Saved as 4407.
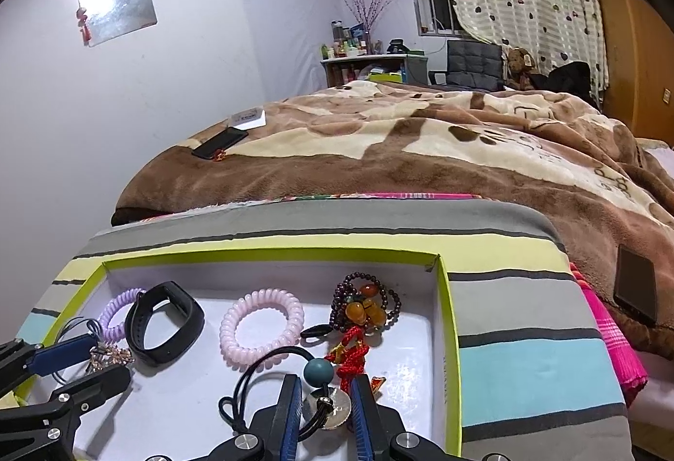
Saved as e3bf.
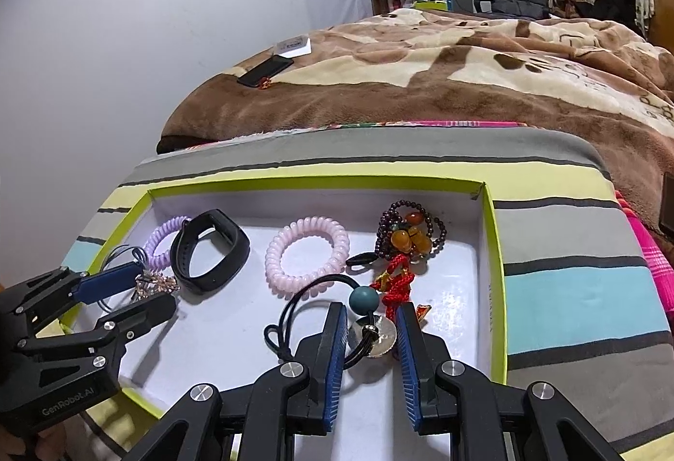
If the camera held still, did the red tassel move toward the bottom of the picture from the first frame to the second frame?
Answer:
no
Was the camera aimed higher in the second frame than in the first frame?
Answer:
no
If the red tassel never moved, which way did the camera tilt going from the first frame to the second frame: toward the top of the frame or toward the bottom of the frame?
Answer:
toward the bottom of the frame
